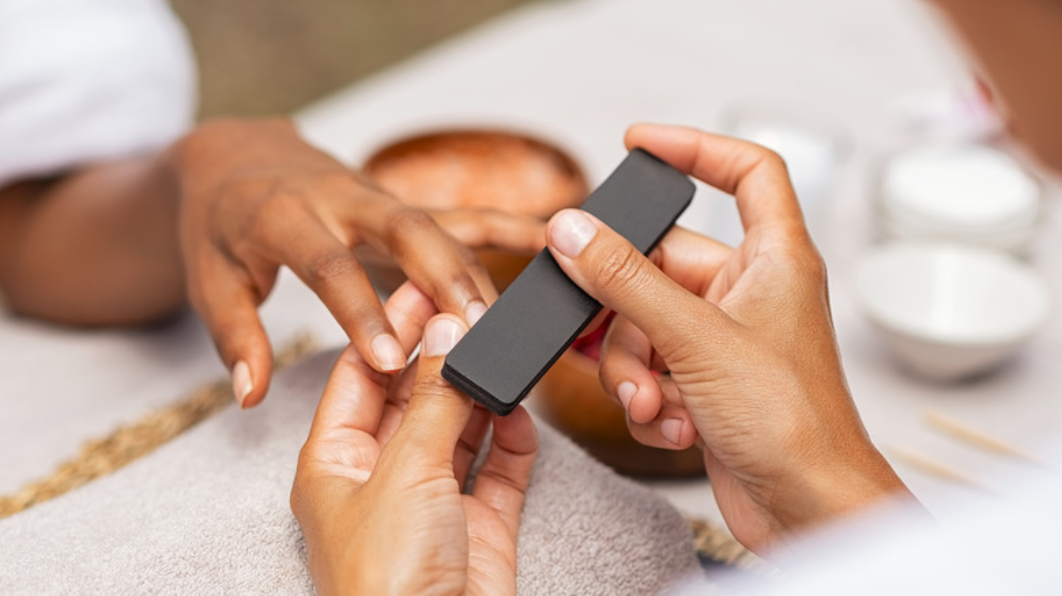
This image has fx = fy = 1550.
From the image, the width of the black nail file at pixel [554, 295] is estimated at 28 millimeters.
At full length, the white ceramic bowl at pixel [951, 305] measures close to 87 millimeters.
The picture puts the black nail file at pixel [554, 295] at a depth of 520 millimeters.
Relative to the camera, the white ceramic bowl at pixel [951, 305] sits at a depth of 709 millimeters.
